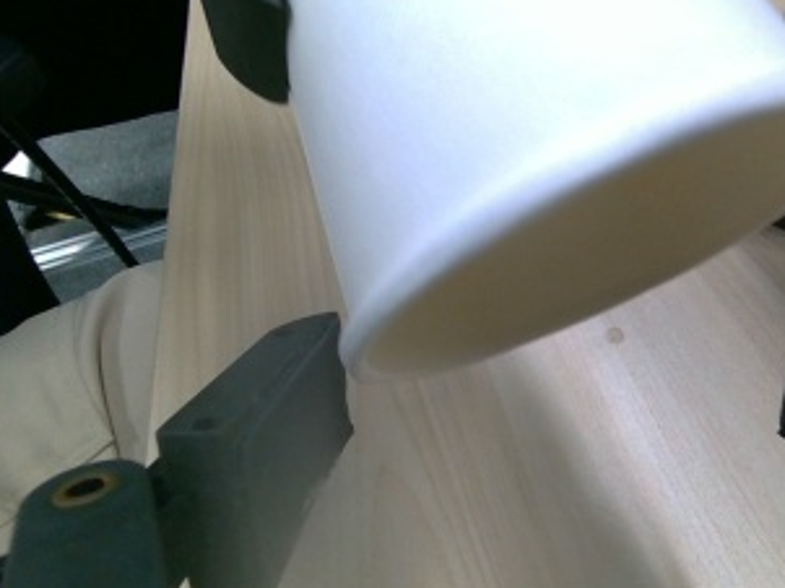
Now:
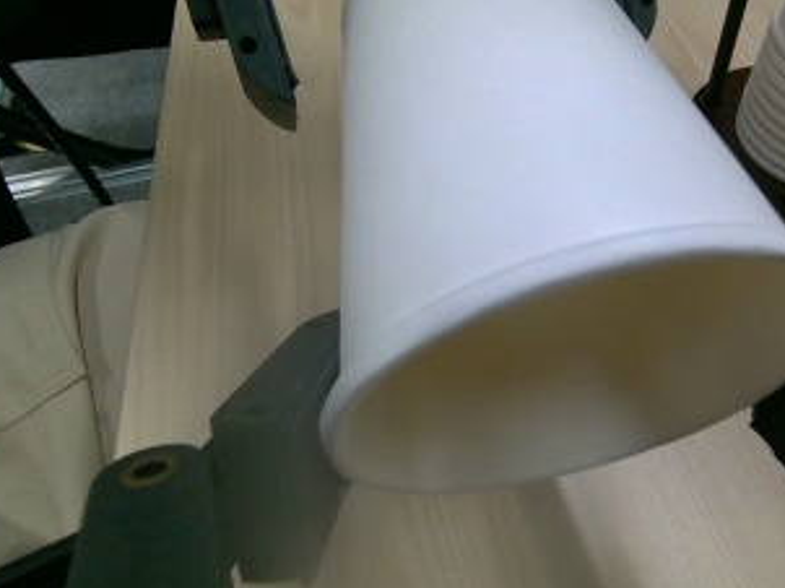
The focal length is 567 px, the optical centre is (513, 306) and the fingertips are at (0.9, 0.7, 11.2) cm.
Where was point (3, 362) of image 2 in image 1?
[32, 435]
